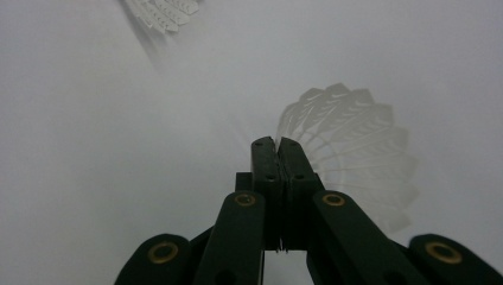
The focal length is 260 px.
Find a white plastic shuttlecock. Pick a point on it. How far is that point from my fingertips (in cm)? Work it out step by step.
Where the fingertips would meet: at (271, 157), depth: about 11.2 cm
White plastic shuttlecock: at (341, 127), depth: about 17.5 cm
Forward = object depth - fingertip depth = 17.5 - 11.2 = 6.3 cm
Right of the fingertips: about 5.2 cm
Down from the fingertips: about -1.6 cm
Total distance = sqrt(forward^2 + right^2 + down^2) = sqrt(6.3^2 + 5.2^2 + (-1.6)^2) = 8.3 cm
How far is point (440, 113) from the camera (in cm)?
17.9
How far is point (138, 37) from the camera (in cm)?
18.8
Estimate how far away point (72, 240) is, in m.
0.153
